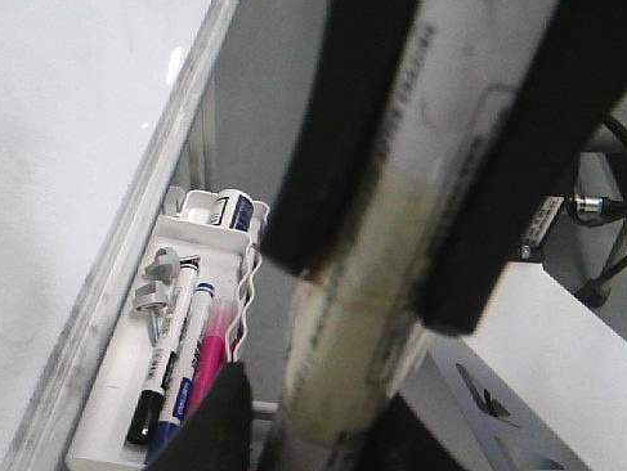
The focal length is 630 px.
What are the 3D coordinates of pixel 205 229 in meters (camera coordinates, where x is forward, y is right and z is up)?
(0.517, -0.088, 0.005)

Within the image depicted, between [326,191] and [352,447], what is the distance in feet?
0.119

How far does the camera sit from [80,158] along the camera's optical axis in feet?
0.979

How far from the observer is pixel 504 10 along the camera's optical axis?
0.231 ft

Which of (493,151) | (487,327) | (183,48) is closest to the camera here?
(493,151)

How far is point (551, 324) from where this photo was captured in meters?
0.448

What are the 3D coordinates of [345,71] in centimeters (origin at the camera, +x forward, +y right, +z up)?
(8.0, 0.4, 2.1)

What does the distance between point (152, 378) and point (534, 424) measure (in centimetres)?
26.0

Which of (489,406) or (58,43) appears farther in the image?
(489,406)

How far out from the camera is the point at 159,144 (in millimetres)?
348

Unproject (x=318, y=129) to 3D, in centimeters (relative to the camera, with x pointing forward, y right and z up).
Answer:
(8.3, 0.1, 1.4)

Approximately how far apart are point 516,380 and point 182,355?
229 millimetres

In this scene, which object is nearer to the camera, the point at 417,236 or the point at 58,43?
the point at 417,236

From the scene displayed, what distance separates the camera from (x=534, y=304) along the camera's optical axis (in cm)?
44.9

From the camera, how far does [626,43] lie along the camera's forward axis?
7.3cm

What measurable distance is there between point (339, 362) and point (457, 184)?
29 mm

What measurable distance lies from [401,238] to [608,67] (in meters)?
0.031

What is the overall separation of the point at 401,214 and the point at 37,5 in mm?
292

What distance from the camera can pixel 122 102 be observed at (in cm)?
33.8

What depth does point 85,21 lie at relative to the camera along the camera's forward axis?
13.15 inches

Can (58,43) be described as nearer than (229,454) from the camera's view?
No

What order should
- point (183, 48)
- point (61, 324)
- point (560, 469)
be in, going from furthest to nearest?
point (560, 469), point (183, 48), point (61, 324)

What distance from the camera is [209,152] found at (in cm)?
65.4
